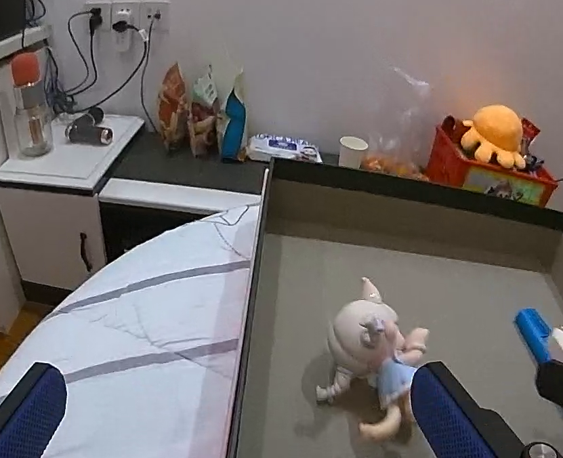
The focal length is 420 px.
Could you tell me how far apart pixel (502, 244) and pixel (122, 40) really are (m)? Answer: 1.060
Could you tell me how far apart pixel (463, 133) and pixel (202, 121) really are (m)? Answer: 0.690
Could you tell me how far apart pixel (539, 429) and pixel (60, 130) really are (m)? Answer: 1.201
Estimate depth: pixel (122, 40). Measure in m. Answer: 1.007
